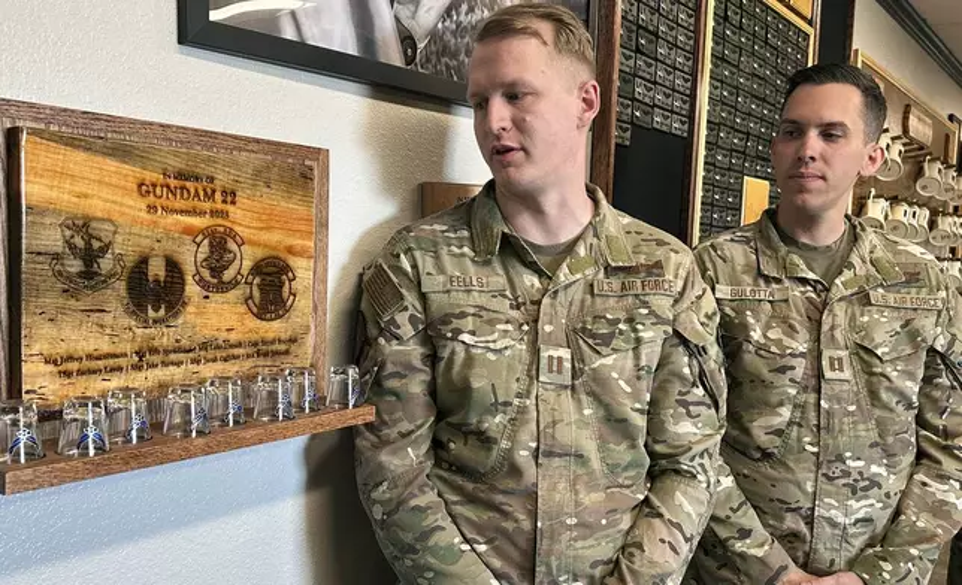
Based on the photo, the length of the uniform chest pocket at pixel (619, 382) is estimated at 195 millimetres.
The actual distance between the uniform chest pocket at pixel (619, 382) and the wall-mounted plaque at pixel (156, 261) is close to 506 millimetres.
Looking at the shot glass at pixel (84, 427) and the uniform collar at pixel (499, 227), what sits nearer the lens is the shot glass.
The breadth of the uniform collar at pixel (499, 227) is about 176 millimetres.
